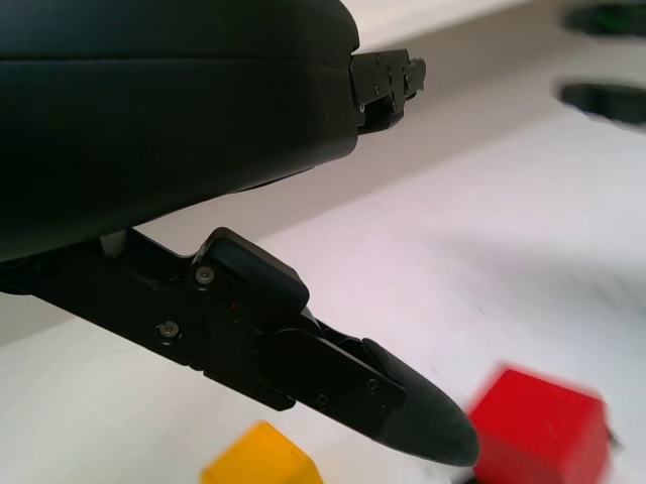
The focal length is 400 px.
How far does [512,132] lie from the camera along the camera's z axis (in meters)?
0.579

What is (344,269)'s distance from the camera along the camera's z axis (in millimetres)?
399

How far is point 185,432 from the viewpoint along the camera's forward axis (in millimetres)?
289

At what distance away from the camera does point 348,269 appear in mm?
397

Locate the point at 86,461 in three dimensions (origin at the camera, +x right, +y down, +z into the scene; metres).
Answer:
(-0.175, 0.165, 0.291)

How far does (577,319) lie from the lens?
27.7 centimetres

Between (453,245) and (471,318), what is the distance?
0.107 metres

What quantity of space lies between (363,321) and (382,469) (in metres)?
0.125

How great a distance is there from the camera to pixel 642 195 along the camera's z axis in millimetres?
395

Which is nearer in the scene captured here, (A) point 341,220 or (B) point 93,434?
(B) point 93,434

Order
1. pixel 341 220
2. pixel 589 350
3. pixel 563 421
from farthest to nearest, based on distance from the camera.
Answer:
pixel 341 220, pixel 589 350, pixel 563 421

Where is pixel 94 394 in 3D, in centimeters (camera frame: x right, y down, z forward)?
(-20.3, 13.8, 34.8)

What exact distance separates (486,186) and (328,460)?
1.217 ft

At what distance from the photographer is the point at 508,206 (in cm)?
43.8

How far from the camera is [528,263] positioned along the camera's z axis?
0.347 meters

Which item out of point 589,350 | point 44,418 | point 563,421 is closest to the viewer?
point 563,421

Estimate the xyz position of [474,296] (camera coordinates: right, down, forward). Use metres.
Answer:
(0.127, 0.048, 0.329)

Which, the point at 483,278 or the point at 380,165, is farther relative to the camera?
the point at 380,165

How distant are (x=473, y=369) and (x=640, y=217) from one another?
0.791 ft

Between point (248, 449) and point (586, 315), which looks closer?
point (248, 449)

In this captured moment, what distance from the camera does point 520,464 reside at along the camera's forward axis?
0.545 feet

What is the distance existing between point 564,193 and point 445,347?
10.26 inches

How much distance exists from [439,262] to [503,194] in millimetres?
148
